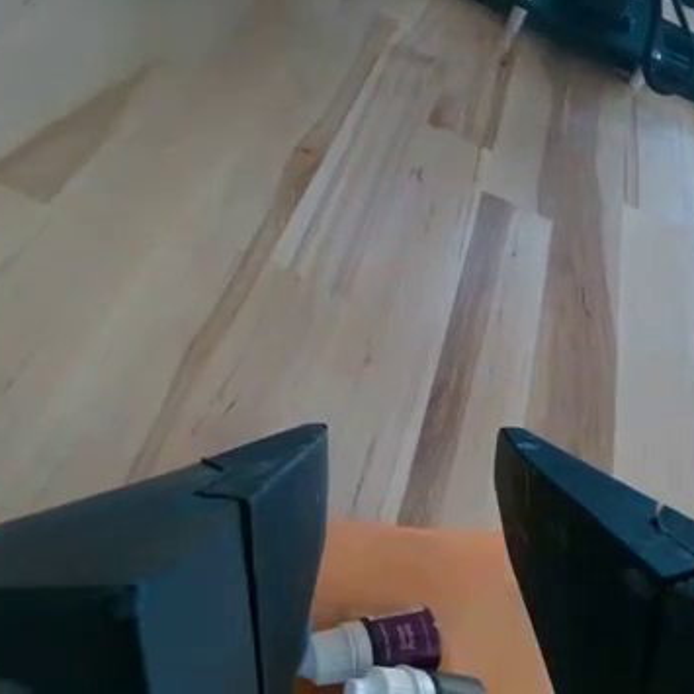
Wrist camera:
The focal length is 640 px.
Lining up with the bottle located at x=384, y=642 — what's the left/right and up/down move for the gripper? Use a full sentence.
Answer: Depth aside, aligning with the bottle located at x=384, y=642 needs a move of 0.003 meters to the left and 0.097 meters down.
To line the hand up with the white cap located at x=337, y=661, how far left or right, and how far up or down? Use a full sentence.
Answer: Along its own axes, the gripper should go toward the white cap located at x=337, y=661 by 0.017 meters to the left and 0.099 meters down.
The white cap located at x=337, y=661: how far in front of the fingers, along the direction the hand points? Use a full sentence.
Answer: The forward distance from the fingertips along the approach axis to the white cap located at x=337, y=661 is 0.046 meters.
